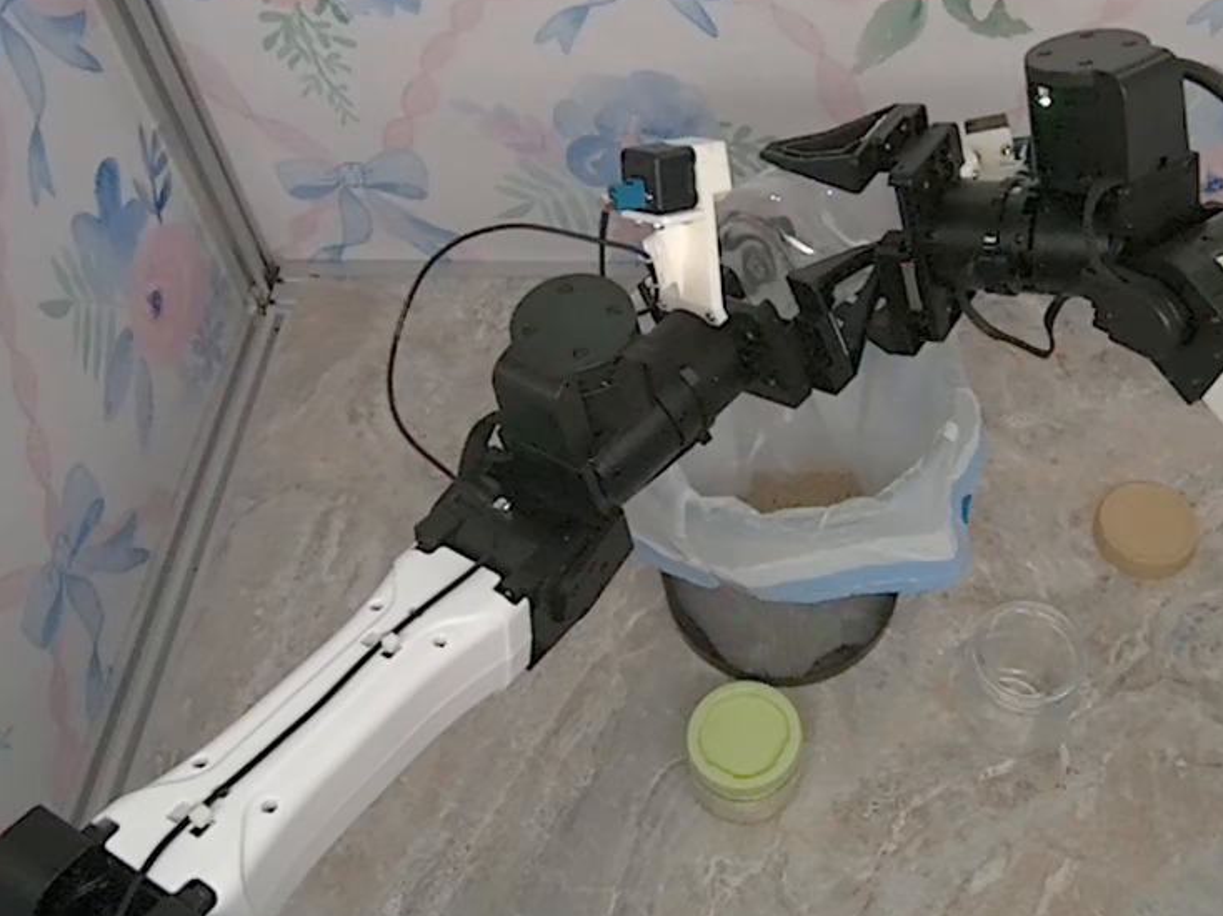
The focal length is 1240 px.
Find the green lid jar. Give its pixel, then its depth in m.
(742, 743), 0.858 m
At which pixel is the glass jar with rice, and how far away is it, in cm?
(1033, 657), 97.1 cm
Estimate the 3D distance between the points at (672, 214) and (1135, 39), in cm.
23.2
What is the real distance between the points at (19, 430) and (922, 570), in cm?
65.7
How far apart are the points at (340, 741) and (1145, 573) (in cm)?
71.4
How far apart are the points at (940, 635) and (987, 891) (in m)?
0.199
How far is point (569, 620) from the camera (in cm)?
58.2
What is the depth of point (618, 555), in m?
0.603
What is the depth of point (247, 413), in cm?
115.5
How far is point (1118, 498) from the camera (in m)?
1.056
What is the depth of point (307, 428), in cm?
111.8
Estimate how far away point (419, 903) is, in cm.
85.6
